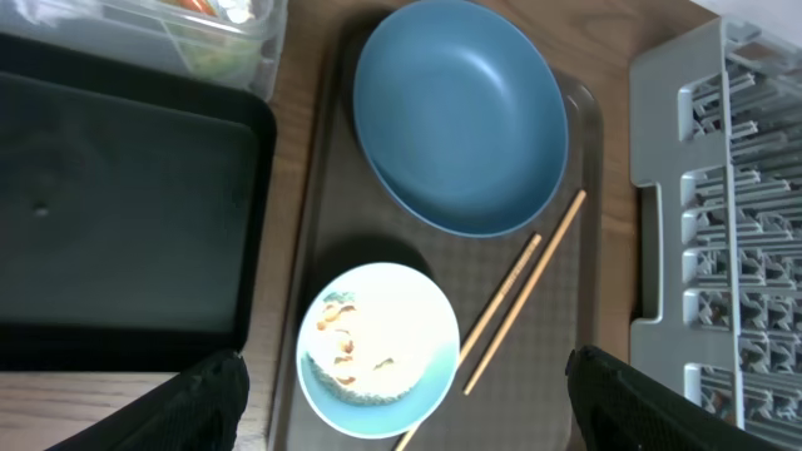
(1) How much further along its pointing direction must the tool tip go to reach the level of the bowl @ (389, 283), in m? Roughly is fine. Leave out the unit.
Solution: 0.19
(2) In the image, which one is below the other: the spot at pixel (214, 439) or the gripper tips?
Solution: The spot at pixel (214, 439)
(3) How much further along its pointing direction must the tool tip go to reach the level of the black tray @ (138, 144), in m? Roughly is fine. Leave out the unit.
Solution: 0.21
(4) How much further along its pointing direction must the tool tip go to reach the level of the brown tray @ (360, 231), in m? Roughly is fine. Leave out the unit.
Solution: 0.23
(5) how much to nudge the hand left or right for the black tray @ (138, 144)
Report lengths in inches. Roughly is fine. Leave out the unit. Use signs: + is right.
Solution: -7
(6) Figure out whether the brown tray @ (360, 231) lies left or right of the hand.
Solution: left
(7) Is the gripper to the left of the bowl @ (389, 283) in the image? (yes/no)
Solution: No
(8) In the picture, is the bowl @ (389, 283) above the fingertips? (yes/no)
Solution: Yes
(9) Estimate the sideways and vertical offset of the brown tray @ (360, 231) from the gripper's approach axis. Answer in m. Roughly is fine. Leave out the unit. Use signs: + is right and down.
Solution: [-0.04, 0.08]
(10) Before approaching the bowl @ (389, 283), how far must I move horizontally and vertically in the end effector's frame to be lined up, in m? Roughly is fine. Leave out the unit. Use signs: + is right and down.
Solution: [-0.01, 0.11]
